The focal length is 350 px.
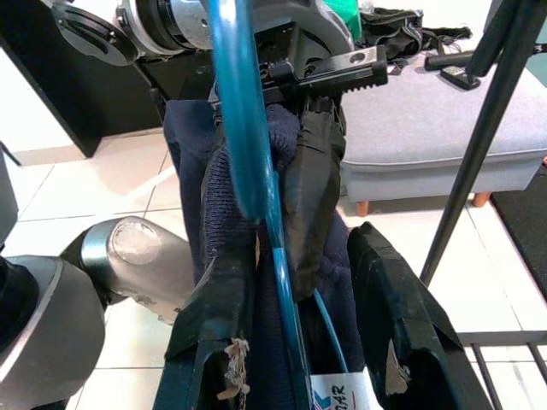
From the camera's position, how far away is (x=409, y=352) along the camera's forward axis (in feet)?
0.20

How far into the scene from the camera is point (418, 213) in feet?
3.28

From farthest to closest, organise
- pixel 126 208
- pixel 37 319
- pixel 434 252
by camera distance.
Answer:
pixel 126 208 → pixel 434 252 → pixel 37 319

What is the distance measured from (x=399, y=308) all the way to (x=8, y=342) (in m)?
0.25

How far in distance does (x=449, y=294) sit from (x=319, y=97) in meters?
0.87

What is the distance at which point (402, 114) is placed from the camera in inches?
32.38

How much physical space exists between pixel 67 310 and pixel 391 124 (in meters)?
0.75

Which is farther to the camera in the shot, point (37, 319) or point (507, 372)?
point (507, 372)

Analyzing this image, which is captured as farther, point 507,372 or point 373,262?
point 507,372

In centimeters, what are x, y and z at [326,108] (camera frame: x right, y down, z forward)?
(2.1, -3.9, 14.0)

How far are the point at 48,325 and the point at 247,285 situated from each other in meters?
0.23

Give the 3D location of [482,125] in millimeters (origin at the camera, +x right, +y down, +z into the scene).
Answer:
(179, -66, 292)

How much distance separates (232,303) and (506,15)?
271mm

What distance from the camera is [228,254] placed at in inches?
3.44

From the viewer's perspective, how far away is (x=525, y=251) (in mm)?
860

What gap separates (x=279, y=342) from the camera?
9.1 cm

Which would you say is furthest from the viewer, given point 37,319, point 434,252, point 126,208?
point 126,208

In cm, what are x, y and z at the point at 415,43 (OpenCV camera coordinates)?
(37.4, -42.0, 89.5)

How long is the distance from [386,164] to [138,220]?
1.963 feet

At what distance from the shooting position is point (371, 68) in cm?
13.5

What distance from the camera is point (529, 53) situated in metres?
0.24

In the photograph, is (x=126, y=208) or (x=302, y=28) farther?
(x=126, y=208)

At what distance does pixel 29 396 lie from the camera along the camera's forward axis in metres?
0.23
